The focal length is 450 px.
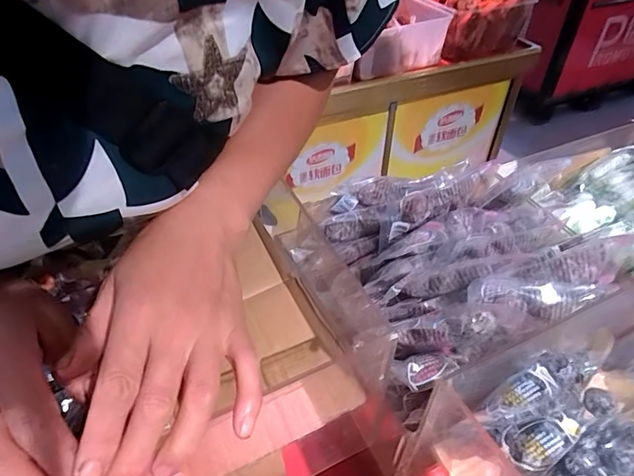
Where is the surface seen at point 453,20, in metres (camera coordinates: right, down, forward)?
(0.379, -0.605, 1.264)

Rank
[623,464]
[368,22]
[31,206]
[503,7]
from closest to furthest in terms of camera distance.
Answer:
[31,206], [623,464], [368,22], [503,7]

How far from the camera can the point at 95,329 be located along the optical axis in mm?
254

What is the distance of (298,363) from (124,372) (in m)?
0.174

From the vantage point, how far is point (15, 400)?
21.8 cm

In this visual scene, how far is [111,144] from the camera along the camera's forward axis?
0.234m

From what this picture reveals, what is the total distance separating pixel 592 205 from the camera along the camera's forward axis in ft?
1.820

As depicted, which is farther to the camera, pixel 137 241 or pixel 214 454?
pixel 214 454

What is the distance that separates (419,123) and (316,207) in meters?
0.993

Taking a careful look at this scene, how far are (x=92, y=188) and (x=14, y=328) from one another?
0.083 m

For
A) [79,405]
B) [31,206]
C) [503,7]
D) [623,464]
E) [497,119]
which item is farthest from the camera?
[497,119]

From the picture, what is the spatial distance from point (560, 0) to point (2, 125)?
102.21 inches

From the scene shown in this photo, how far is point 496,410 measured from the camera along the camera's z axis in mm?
279

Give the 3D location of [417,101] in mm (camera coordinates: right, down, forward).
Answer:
(294, -401, 1333)

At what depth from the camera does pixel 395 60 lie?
3.965 feet

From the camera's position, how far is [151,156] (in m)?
0.252

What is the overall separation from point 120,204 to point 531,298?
0.304 metres

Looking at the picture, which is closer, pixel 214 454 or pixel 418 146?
pixel 214 454

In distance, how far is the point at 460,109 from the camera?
141.8 cm

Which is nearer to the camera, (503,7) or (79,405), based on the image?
(79,405)

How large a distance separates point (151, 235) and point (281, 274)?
17.8cm

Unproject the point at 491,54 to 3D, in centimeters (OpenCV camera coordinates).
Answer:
(53.7, -56.3, 139.6)

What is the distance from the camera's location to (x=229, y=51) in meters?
0.244
